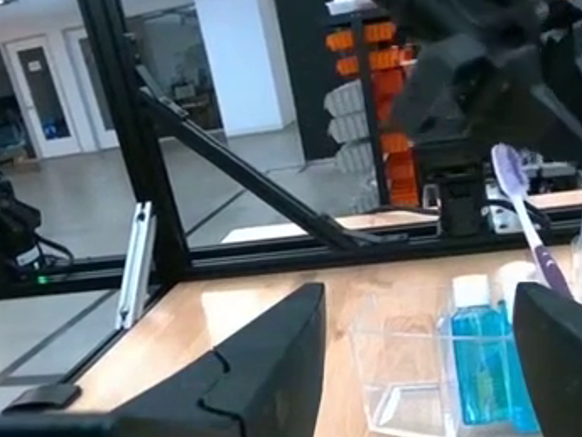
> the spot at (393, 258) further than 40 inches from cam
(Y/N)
N.
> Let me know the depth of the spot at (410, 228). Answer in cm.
Approx. 64.6 centimetres.
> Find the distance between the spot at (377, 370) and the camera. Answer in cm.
Approx. 42.1 centimetres.
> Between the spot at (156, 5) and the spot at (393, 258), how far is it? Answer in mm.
Approx. 5056 millimetres.
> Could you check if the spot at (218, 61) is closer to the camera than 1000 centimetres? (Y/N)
Y.
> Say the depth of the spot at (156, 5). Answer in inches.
Approx. 199.7 inches.
